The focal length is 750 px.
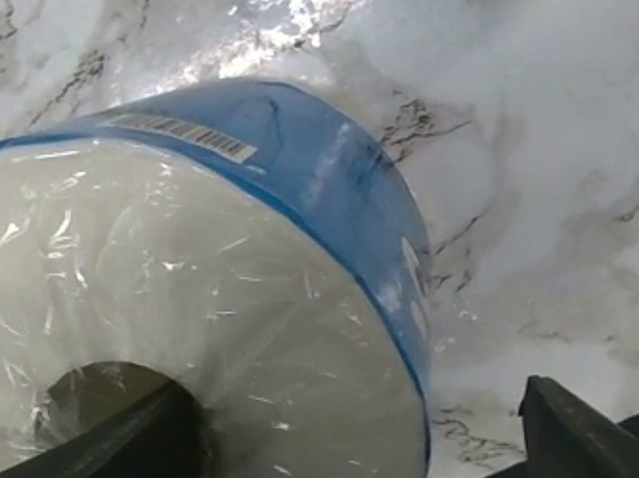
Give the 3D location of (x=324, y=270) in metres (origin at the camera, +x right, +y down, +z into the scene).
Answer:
(0.001, 0.005, 0.116)

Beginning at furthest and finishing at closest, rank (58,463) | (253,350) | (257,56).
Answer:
1. (257,56)
2. (253,350)
3. (58,463)

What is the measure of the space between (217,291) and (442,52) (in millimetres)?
120

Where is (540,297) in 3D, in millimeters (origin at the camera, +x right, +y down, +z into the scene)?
(67, 18, 221)

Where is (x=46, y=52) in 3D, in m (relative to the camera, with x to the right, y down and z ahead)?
(-0.079, -0.054, 0.231)

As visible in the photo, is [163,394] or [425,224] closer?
[163,394]

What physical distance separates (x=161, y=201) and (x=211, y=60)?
115 millimetres

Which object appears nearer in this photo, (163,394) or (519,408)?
(163,394)

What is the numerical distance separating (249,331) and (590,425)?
5.5 cm

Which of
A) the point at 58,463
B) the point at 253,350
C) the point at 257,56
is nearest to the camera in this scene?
the point at 58,463

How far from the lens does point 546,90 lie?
0.207 meters

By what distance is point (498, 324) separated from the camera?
226mm

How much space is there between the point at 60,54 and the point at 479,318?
14.6cm

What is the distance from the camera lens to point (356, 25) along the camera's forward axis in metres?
0.213

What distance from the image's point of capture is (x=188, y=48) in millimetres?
223

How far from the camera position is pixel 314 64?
217 mm

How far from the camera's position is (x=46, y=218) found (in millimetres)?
121

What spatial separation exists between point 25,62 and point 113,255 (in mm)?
136

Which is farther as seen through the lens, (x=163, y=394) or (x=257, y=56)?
(x=257, y=56)

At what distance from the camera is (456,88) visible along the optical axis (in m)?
0.211

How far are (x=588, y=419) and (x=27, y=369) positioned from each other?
92 millimetres

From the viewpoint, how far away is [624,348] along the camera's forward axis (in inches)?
8.67

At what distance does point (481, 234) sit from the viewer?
22.0 cm
